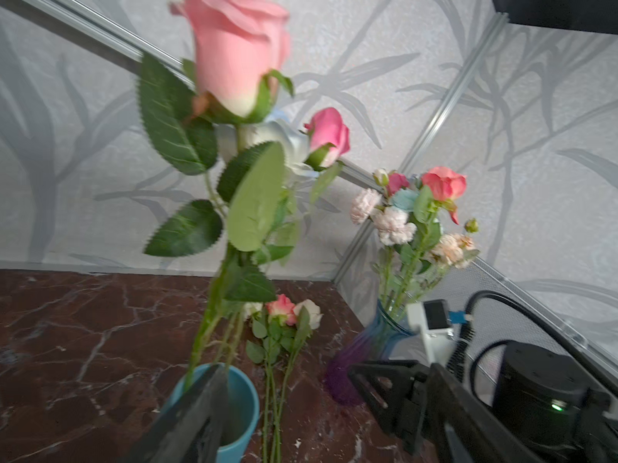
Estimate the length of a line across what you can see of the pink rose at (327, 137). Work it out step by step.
True size ≈ 4.7 cm
Edges: (315, 114), (338, 156)
Size in the image = √((338 − 315)² + (156 − 114)²) = 48 px
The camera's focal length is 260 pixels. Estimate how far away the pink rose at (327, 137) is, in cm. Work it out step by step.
Depth = focal length × true size ÷ size in the image = 260 × 4.7 ÷ 48 = 25.5 cm
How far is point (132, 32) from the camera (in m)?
0.38
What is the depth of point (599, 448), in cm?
21.1
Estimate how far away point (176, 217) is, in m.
0.14
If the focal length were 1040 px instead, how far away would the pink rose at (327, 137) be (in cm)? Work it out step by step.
Depth = focal length × true size ÷ size in the image = 1040 × 4.7 ÷ 48 = 101.8 cm
